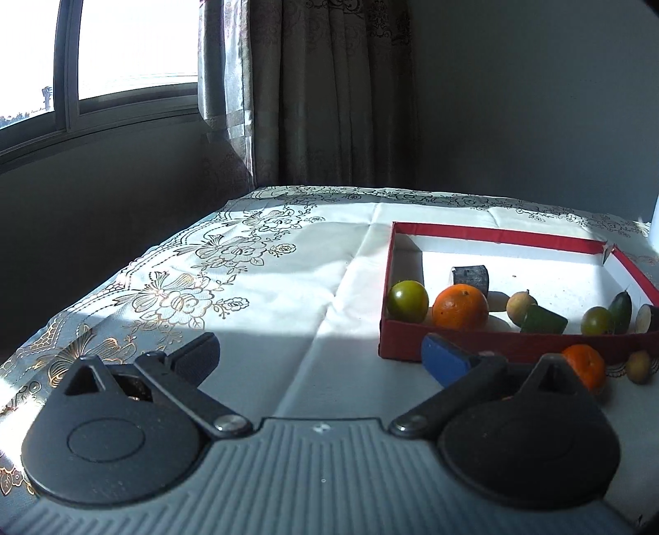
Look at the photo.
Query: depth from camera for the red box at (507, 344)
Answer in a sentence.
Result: Along the camera's viewing axis, the red box at (507, 344) is 169 millimeters out.
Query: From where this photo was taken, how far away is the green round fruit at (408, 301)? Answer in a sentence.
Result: The green round fruit at (408, 301) is at a depth of 216 millimeters.
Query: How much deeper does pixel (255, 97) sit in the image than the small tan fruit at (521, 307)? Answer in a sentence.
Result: Compared with the small tan fruit at (521, 307), pixel (255, 97) is farther from the lens by 430 millimeters.
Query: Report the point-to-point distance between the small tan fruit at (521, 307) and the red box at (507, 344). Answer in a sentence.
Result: The small tan fruit at (521, 307) and the red box at (507, 344) sit about 56 millimeters from each other.
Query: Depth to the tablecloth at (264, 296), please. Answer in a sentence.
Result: The estimated depth of the tablecloth at (264, 296) from the camera is 284 millimeters.
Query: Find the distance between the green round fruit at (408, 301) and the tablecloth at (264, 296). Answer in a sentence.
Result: Measured point to point, the green round fruit at (408, 301) and the tablecloth at (264, 296) are 135 millimeters apart.
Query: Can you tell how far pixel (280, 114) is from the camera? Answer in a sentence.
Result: Judging by eye, pixel (280, 114) is 698 millimeters from the camera.
